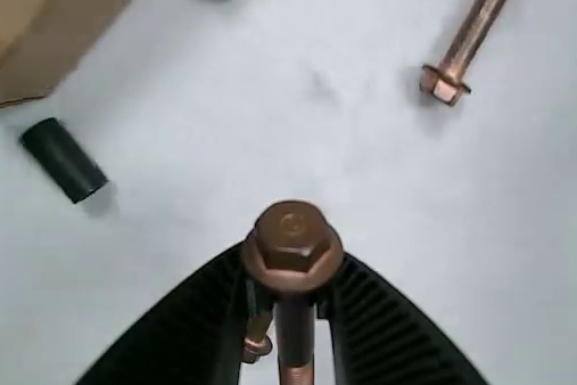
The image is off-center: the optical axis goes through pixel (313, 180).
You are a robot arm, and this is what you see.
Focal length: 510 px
Input: so where's the copper bolt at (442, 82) relative to the camera? x, y, z please, in cm, axes x right, y down, z forward.
Output: [4.6, -3.4, 18.3]
Input: how far is the small dark cylinder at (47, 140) from the camera along each axis (x right, y down, z forward)? give three numbers in cm.
Output: [-10.4, -1.5, 20.1]
